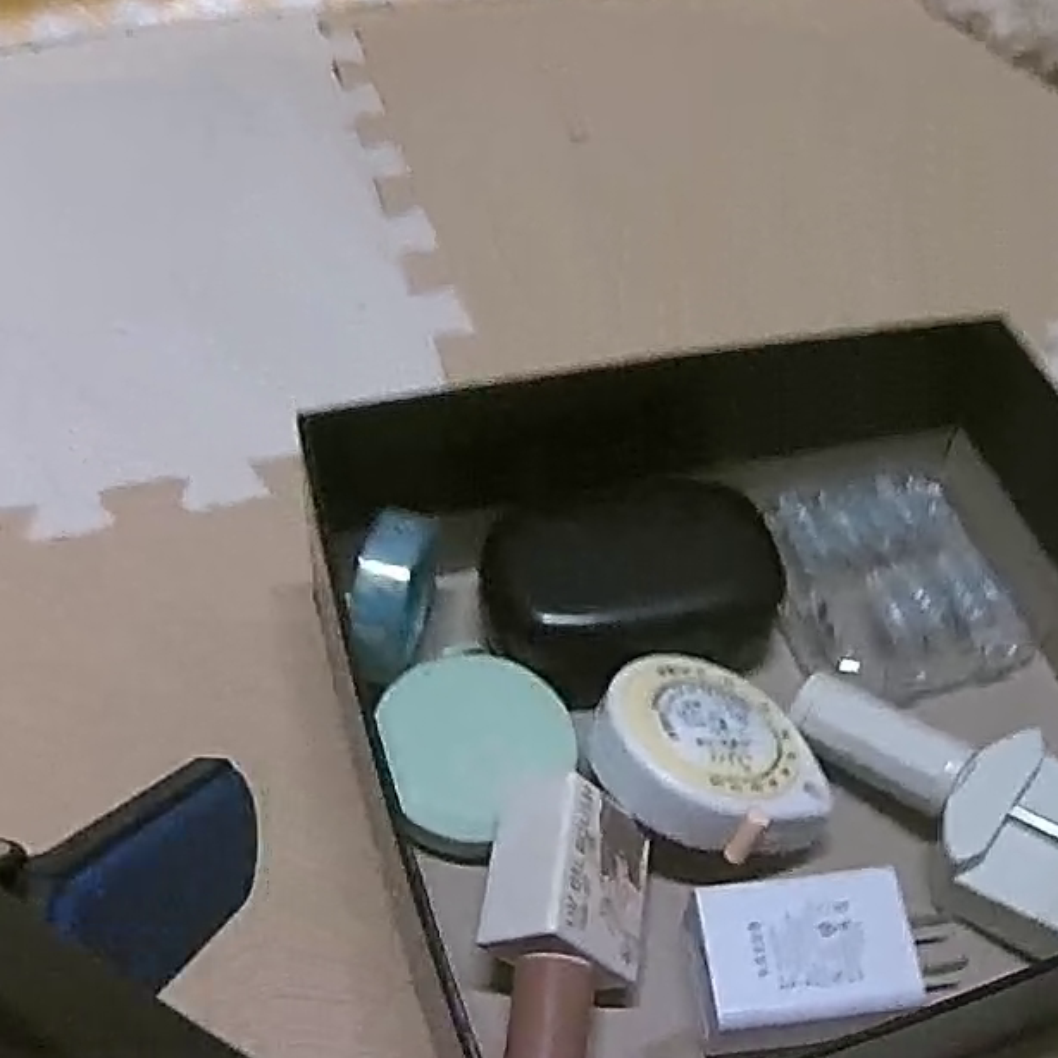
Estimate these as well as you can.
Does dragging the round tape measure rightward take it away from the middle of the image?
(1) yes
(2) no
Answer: (1) yes
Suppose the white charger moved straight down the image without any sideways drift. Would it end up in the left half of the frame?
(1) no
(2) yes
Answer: (1) no
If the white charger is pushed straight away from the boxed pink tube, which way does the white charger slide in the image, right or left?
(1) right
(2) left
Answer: (1) right
